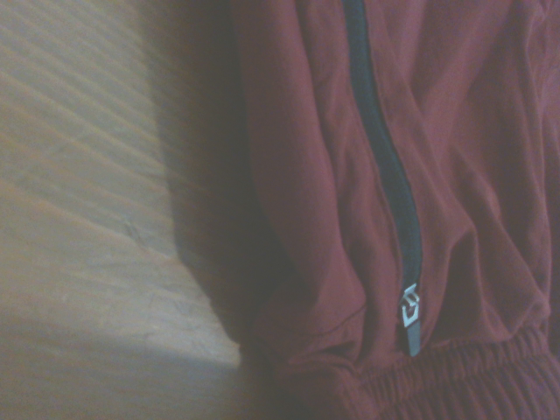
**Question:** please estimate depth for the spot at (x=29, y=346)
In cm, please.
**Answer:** 9.4 cm

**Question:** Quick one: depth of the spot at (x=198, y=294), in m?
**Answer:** 0.120 m

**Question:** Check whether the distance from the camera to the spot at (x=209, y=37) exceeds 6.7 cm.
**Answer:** yes

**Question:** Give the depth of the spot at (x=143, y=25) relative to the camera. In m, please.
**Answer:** 0.109 m

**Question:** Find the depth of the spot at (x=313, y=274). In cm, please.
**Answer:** 12.2 cm

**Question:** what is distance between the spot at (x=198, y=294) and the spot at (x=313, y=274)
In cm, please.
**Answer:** 2.7 cm

